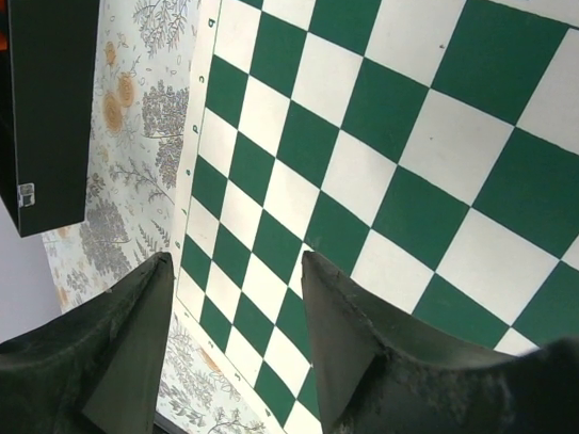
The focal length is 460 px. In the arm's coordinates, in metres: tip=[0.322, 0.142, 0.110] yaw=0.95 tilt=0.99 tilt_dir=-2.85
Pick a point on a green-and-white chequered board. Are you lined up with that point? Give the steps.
Green-and-white chequered board: at (436, 135)
Where the gripper would land if it went straight down: (413, 195)
Gap right in the picture ≈ 0.008 m
Gap up in the picture ≈ 0.029 m
Picture right, in the arm's axes = (cos(yaw), sin(yaw)) = (cos(0.95), sin(0.95)) = (0.582, 0.813)
Picture up, in the arm's axes = (-sin(yaw), cos(yaw)) = (-0.813, 0.582)
Move = gap right × picture right + gap up × picture up = 0.008 × (0.582, 0.813) + 0.029 × (-0.813, 0.582) = (-0.019, 0.023) m
Target = tip + move = (0.322, 0.142) + (-0.019, 0.023) = (0.303, 0.165) m
Length of the move = √((-0.019)² + 0.023²) = 0.030 m
Lined up (within 0.02 m)? 0.030 ≥ 0.02, so no
